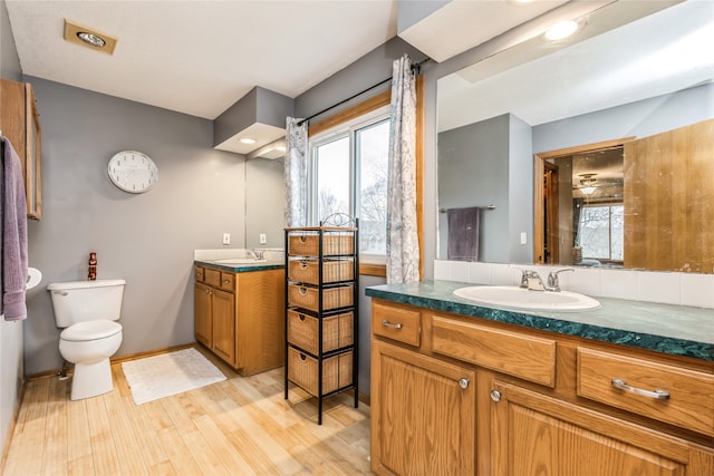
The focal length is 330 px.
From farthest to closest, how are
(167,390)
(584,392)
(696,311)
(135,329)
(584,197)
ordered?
(135,329)
(167,390)
(584,197)
(696,311)
(584,392)

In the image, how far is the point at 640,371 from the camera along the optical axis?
2.66 ft

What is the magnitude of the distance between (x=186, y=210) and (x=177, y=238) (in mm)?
291

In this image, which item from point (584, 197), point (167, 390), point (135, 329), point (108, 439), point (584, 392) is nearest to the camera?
point (584, 392)

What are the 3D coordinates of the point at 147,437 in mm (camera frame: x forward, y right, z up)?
(1869, -1174, -1121)

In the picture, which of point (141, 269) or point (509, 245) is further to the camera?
point (141, 269)

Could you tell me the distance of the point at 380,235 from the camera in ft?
7.77

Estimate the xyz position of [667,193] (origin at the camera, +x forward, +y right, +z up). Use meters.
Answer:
(1.22, 1.14, 0.16)

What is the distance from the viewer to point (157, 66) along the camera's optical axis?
7.96ft

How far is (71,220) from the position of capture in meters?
2.78

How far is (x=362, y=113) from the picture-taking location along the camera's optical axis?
2.33m

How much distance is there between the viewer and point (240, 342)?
2631mm

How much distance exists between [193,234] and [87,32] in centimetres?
182

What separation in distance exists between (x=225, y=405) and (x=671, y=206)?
2573 millimetres

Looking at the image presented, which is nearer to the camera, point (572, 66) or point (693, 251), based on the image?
point (693, 251)

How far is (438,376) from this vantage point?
126 centimetres

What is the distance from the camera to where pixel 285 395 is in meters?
2.31

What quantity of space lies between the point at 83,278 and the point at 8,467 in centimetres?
155

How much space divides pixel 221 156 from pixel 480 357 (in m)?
3.34

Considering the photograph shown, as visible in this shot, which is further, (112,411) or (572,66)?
(112,411)

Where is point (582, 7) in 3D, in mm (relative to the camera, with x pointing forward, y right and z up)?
(1358, 922, 942)

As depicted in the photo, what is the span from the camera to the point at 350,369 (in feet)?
7.25

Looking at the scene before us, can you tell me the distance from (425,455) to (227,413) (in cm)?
141
